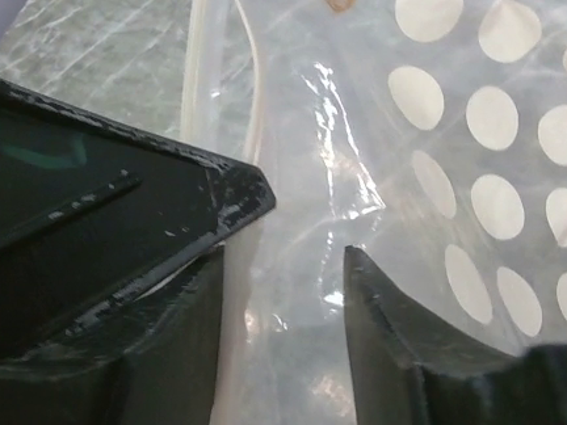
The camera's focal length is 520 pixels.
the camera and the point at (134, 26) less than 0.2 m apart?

No.

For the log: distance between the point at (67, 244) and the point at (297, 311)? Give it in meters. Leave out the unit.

0.216

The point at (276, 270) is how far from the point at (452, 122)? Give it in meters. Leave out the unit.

0.140

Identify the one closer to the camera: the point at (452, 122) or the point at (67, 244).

point at (67, 244)

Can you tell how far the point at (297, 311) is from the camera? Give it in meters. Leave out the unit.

0.313

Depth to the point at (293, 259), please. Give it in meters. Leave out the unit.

0.320

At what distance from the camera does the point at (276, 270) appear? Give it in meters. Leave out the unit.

0.323

